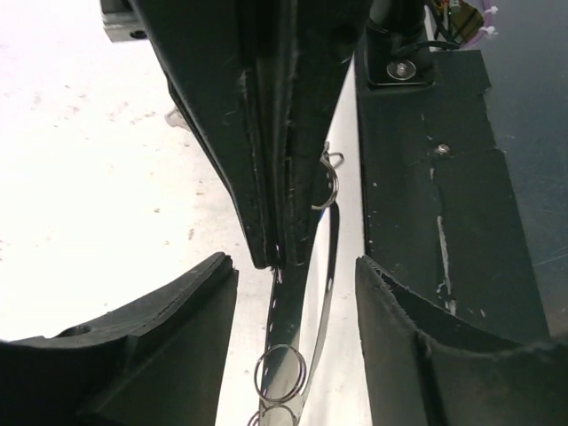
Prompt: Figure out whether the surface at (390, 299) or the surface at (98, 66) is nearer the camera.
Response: surface at (390, 299)

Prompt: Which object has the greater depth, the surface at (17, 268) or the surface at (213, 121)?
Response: surface at (17, 268)

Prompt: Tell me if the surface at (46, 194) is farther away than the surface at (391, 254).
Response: yes

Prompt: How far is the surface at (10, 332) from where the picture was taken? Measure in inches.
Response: 13.3

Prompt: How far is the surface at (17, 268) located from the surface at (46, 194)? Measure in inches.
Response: 3.1

